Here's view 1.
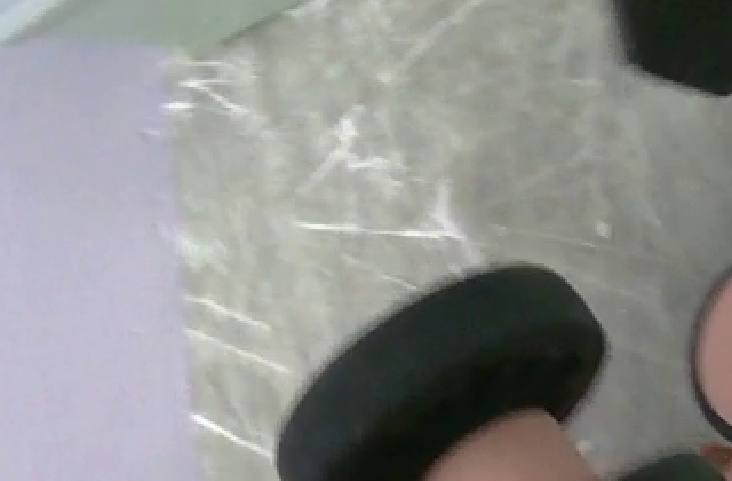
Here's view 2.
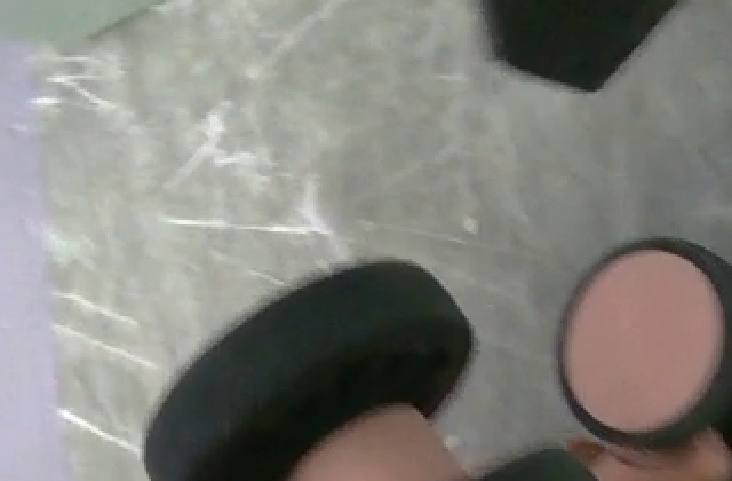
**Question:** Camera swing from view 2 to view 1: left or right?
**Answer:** Left.

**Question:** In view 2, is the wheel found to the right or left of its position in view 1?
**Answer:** Left.

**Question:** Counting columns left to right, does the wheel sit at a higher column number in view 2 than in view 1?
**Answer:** No.

